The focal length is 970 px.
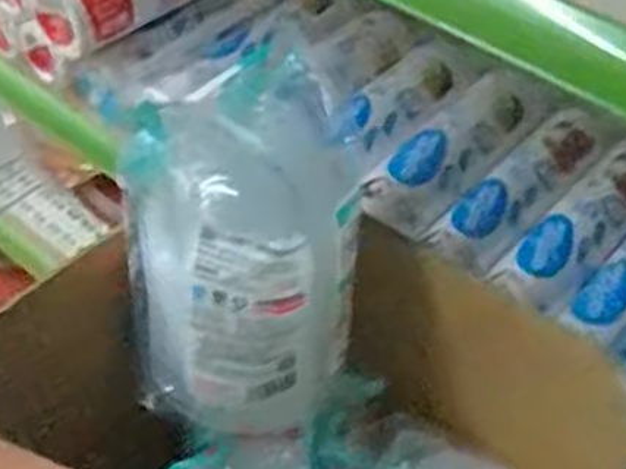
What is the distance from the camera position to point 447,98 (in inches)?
28.04

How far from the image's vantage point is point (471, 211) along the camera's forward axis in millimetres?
630

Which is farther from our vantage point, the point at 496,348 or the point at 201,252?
the point at 496,348

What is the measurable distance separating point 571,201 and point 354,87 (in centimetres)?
18.3

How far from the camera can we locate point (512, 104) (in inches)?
27.84

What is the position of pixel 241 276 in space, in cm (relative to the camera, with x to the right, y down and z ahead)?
(-3.5, 2.0, 47.1)

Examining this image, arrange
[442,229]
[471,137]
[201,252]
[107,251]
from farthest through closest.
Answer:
[471,137], [442,229], [107,251], [201,252]

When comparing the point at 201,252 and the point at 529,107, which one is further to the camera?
the point at 529,107

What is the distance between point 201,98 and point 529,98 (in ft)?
1.017

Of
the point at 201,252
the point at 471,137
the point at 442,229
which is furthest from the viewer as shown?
the point at 471,137

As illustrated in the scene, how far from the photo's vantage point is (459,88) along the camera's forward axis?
72.8 centimetres

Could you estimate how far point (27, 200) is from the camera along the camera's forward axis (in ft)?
3.831

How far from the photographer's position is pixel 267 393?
1.711ft

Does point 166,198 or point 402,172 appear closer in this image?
point 166,198

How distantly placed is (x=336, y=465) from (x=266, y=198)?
0.612 feet

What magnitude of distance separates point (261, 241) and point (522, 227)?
23.6 cm

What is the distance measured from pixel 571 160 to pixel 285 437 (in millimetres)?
287

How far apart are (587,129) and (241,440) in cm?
34.6

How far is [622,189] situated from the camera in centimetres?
65.5

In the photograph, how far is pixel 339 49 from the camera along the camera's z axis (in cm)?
74.7

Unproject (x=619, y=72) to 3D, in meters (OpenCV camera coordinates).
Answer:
(0.121, -0.064, 0.377)

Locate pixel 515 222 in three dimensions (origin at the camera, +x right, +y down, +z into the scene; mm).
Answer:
(133, -8, 633)

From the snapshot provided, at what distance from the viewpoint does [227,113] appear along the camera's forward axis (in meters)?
0.477
